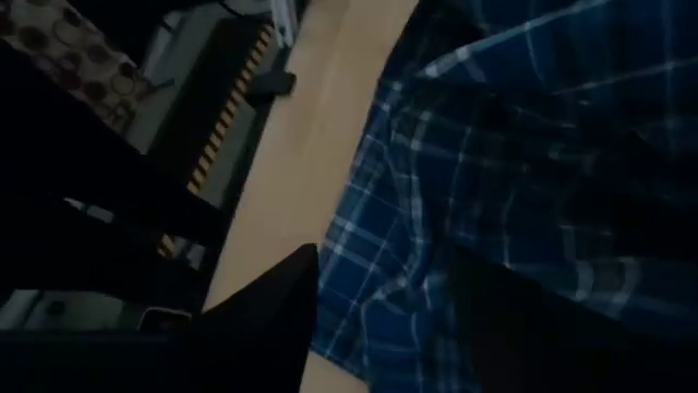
I'd like to know the distance between pixel (178, 67) and pixel (300, 71). [m]
2.12 m.
Out of pixel (300, 71) and pixel (312, 206), which is closer in?
Pixel (312, 206).
From the camera, how far is pixel (178, 67)? [m]
2.13 m.
Report the depth difference of pixel (111, 93) with respect to pixel (266, 130). [m]
1.61 m.
Pixel (89, 96) — depth? [m]
1.87 m.
